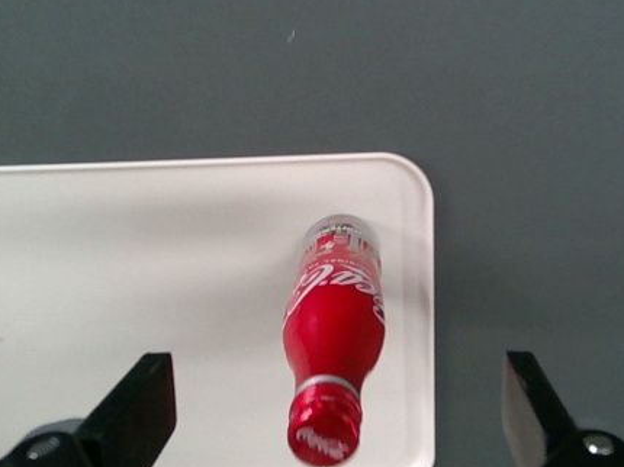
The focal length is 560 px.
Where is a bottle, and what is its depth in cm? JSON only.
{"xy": [335, 331], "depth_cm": 23.8}
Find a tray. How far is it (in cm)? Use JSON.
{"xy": [86, 315], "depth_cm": 37.0}
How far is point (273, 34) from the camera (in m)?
0.334
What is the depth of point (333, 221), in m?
0.354
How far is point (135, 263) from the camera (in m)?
0.362
